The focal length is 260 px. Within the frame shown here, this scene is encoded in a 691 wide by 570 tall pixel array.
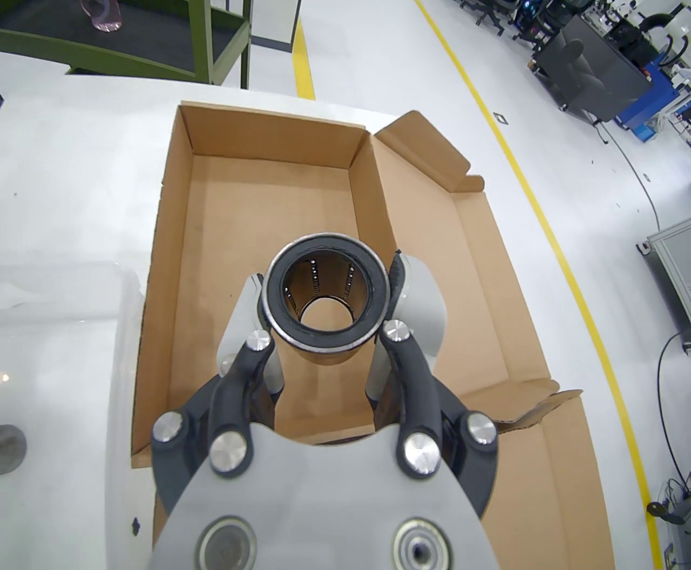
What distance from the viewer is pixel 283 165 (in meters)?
0.341

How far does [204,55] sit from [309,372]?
2.240ft

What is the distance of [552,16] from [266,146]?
436.9 centimetres

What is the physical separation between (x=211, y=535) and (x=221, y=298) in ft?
0.782

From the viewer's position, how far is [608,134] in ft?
9.024

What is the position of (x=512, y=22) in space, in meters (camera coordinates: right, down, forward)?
(2.360, -3.381, 3.092)

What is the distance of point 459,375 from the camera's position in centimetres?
25.1

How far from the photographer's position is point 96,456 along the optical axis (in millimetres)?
194

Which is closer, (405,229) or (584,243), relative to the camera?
(405,229)

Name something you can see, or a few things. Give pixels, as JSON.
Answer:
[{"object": "linear bearing", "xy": [326, 303]}]

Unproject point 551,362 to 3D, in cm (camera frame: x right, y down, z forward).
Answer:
(100.5, 41.0, 114.2)

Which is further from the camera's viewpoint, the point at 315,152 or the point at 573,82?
the point at 573,82

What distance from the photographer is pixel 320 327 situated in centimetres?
27.6

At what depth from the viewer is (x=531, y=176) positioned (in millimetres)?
1695

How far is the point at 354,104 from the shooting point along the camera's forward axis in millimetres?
1432

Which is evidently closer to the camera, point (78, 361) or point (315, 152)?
point (78, 361)

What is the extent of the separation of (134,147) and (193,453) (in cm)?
37.4

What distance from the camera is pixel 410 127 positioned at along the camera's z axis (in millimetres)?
317
